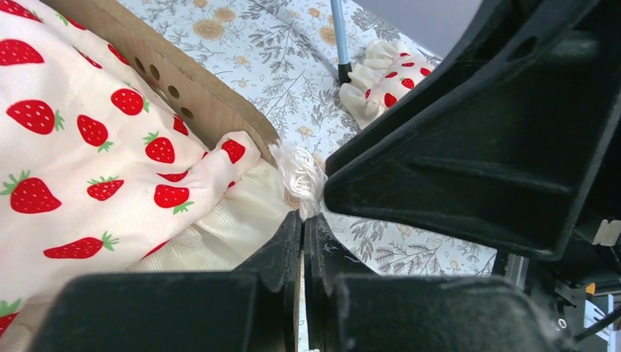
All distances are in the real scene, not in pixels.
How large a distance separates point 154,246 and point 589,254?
1.393 feet

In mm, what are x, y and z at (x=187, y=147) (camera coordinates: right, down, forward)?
(-79, -20, 200)

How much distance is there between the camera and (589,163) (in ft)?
0.29

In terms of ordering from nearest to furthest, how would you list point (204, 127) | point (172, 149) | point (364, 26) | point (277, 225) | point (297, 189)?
point (297, 189)
point (277, 225)
point (172, 149)
point (204, 127)
point (364, 26)

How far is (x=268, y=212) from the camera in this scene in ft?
0.57

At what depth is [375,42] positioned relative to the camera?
47.7 cm

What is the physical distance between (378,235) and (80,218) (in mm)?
279

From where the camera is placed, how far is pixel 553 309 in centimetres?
35.2

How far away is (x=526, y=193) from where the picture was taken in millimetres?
105

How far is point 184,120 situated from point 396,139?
18.5cm

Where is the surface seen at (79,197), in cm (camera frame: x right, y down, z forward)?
(-10.9, 0.9, 14.5)

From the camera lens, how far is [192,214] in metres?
0.15

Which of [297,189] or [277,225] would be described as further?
[277,225]

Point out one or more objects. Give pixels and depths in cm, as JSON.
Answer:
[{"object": "pillow", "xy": [381, 81], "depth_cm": 39.7}, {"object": "white tuft", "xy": [300, 176], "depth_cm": 12.4}]

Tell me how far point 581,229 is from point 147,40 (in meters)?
0.24

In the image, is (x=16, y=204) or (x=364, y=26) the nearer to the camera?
(x=16, y=204)

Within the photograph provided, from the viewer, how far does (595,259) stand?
33.5cm

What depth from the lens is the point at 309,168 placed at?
0.12 meters
